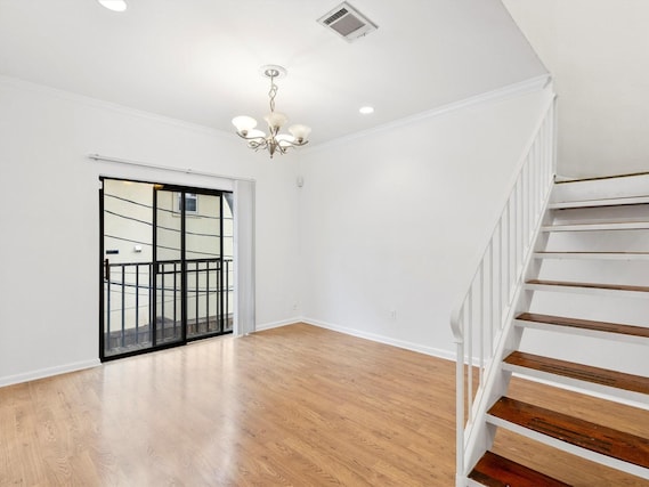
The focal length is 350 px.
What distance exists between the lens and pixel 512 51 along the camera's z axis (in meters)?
2.70

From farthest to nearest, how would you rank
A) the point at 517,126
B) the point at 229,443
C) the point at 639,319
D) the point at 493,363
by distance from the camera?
the point at 517,126, the point at 639,319, the point at 229,443, the point at 493,363

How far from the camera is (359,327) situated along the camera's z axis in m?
4.71

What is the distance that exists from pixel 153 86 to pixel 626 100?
399 cm

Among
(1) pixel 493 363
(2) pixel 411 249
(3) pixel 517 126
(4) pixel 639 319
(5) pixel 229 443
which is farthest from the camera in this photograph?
(2) pixel 411 249

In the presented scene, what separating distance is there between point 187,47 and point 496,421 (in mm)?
3162

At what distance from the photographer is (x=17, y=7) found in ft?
7.11

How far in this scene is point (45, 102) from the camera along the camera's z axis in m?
3.29

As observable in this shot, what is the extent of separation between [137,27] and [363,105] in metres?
2.18

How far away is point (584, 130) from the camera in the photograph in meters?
3.08

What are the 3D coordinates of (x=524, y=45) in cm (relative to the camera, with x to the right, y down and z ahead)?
(149, -148, 260)

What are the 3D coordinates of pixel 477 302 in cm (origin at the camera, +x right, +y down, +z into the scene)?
(158, 62, 361)

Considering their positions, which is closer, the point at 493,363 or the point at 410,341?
the point at 493,363

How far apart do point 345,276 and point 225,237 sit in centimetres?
186

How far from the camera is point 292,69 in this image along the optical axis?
9.65 feet

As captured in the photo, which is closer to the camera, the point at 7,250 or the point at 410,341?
the point at 7,250

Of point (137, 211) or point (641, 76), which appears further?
point (137, 211)

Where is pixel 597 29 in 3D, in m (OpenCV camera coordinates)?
(1.88, -1.48, 2.42)

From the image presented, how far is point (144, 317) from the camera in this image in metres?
4.58

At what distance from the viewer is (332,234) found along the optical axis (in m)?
5.05

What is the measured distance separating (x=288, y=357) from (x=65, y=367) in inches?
86.6

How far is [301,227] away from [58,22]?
3738 millimetres

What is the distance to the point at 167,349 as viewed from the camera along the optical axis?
164 inches
